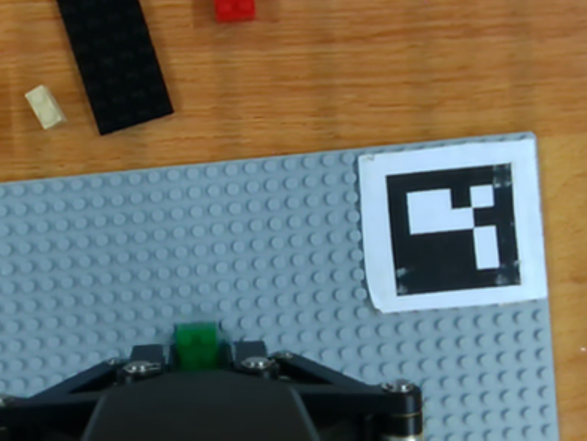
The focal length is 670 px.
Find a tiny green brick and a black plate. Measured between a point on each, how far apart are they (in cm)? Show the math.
Tiny green brick: pixel (197, 341), depth ~ 26.7 cm
Black plate: pixel (111, 26), depth ~ 27.4 cm
Difference in the image plane ~ 13.1 cm
Depth difference = 27.4 - 26.7 = 0.7 cm
Total distance = sqrt(difference in the image plane**2 + depth difference**2) = sqrt(13.1**2 + 0.7**2) = 13.1 cm
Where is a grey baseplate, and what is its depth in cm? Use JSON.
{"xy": [18, 275], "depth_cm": 28.0}
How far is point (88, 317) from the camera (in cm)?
27.9
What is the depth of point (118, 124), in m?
0.276
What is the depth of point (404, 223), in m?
0.277
